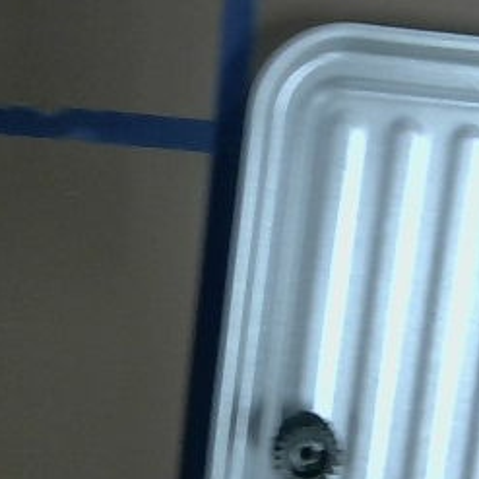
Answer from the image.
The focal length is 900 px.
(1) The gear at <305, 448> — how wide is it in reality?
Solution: Approximately 2 cm.
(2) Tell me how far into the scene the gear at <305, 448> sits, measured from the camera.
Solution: Approximately 28 cm.
